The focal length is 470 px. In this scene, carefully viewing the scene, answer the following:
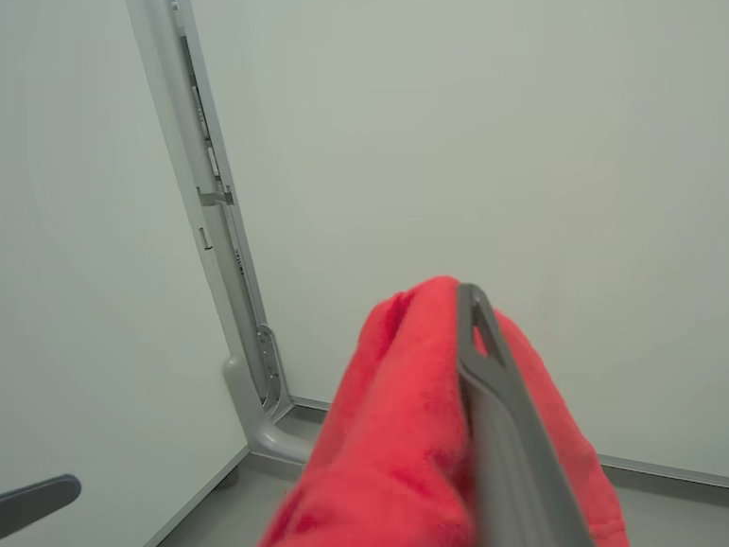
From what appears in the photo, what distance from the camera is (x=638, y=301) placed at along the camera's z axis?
566 millimetres

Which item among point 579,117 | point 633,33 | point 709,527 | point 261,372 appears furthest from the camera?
point 261,372

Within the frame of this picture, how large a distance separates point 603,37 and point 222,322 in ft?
2.217

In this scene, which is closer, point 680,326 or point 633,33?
point 633,33

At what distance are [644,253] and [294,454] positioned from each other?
2.085 feet

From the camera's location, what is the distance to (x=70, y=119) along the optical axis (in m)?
0.569

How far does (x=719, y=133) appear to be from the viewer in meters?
0.453

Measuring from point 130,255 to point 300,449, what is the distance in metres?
0.410

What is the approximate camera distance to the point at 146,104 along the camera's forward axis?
2.110 feet

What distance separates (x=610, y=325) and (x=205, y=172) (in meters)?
0.650

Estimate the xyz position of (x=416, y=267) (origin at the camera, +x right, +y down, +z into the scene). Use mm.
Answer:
(82, -9, 714)

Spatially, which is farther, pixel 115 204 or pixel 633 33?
pixel 115 204

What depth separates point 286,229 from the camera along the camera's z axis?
80.9 centimetres

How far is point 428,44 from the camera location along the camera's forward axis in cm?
56.5

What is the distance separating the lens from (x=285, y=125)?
2.366 feet

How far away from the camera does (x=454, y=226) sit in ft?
2.153

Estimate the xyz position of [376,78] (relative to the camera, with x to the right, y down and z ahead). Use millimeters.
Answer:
(17, -262, 617)

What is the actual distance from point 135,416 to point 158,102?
0.423m

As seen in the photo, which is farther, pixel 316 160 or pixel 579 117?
pixel 316 160

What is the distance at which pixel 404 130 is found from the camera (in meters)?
0.632

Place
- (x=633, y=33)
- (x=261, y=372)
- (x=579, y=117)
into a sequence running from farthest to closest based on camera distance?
(x=261, y=372) → (x=579, y=117) → (x=633, y=33)

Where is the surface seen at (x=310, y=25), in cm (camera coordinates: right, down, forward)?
(-7.2, -33.4, 62.6)

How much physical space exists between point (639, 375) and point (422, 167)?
0.423 meters
